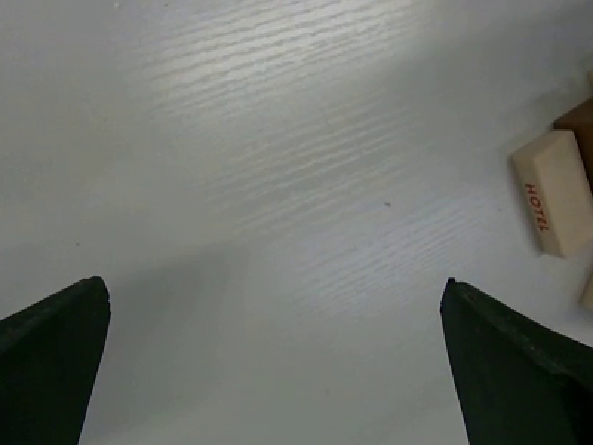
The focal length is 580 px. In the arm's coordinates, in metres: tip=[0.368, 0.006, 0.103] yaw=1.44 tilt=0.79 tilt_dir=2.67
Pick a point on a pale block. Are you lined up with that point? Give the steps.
Pale block: at (549, 166)
Going straight down, the gripper lands at: (206, 239)
Error right in the image ≈ 0.168 m
Error up in the image ≈ 0.027 m
Image right, in the arm's axes = (cos(yaw), sin(yaw)) = (cos(1.44), sin(1.44)) = (0.130, 0.991)
Image up, in the arm's axes = (-sin(yaw), cos(yaw)) = (-0.991, 0.130)
Move = error right × image right + error up × image up = 0.168 × (0.130, 0.991) + 0.027 × (-0.991, 0.130) = (-0.005, 0.170) m
Goal = tip + move = (0.368, 0.006) + (-0.005, 0.170) = (0.363, 0.176) m
Distance to move = √((-0.005)² + 0.170²) = 0.170 m
Lined up (within 0.02 m)? 0.170 ≥ 0.02, so no
